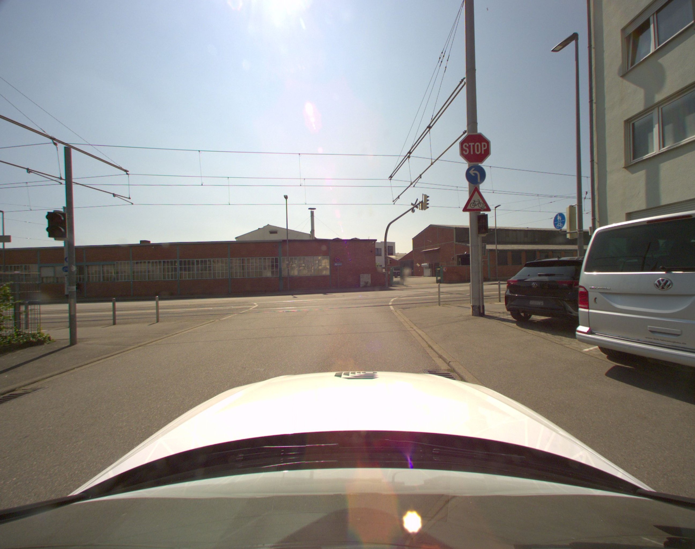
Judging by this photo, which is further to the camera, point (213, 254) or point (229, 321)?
point (213, 254)

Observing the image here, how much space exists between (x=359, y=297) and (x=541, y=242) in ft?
141

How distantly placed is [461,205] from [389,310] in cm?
445

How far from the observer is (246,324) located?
25.0 feet

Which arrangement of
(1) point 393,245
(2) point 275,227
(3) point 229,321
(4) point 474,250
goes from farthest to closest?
(1) point 393,245 > (2) point 275,227 > (4) point 474,250 > (3) point 229,321

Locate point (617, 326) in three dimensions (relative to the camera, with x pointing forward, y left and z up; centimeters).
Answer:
(318, -325, -65)

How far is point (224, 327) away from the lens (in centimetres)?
715

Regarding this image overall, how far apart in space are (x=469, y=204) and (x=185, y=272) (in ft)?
92.6

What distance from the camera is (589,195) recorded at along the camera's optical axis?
29.3 feet

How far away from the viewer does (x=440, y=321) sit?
7023mm

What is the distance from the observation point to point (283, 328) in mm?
6769

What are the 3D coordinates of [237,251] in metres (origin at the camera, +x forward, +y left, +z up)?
(26.24, 11.60, 2.19)

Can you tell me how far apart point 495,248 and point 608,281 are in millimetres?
33760

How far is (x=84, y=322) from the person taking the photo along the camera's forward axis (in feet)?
26.8

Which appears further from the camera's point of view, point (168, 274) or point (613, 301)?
point (168, 274)

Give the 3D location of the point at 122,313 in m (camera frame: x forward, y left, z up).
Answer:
(10.82, 9.58, -1.67)

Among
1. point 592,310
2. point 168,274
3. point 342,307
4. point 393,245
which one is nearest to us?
point 592,310

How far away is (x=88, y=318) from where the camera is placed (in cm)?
975

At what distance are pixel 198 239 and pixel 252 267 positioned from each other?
584cm

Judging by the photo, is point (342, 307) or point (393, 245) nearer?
point (342, 307)

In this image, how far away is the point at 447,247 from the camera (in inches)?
1593

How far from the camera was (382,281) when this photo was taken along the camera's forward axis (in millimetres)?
28560

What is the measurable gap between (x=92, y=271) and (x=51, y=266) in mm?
4339
